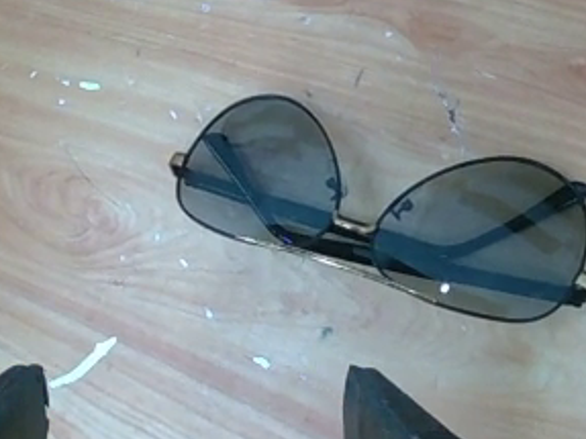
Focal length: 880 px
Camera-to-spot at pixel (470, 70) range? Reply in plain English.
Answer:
294 millimeters from the camera.
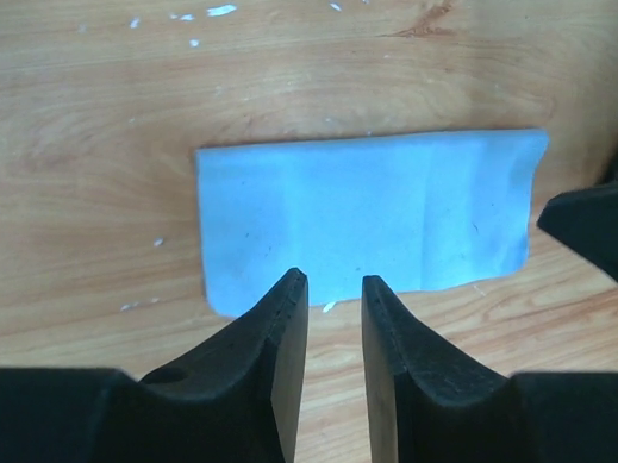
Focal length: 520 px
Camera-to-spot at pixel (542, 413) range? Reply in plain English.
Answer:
31 millimeters from the camera.
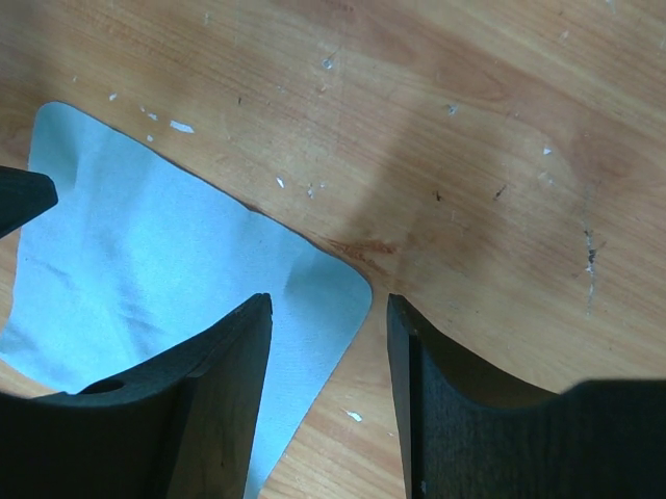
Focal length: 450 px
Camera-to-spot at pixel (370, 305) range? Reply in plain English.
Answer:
158 millimeters from the camera.
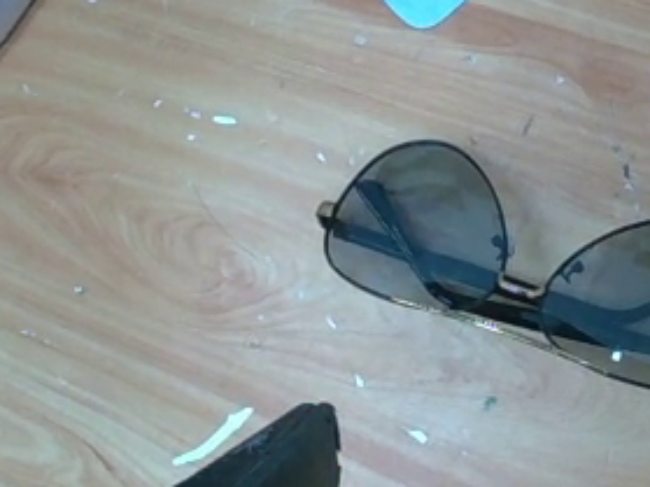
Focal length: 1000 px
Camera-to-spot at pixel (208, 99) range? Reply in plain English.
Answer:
359 millimeters from the camera.
